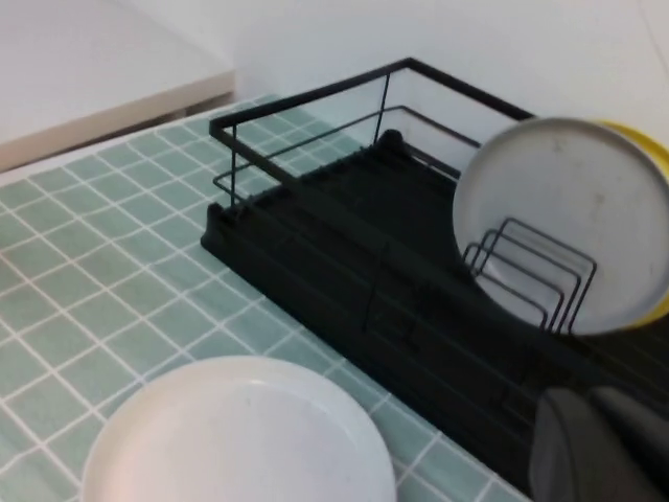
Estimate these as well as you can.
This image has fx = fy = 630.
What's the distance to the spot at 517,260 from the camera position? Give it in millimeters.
~538 mm
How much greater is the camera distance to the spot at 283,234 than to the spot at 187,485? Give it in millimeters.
~190 mm
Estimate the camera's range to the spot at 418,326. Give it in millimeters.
~526 mm
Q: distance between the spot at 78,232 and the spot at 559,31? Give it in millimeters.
~508 mm
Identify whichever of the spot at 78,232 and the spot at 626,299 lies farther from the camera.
the spot at 78,232
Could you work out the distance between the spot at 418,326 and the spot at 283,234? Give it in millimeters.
~160 mm
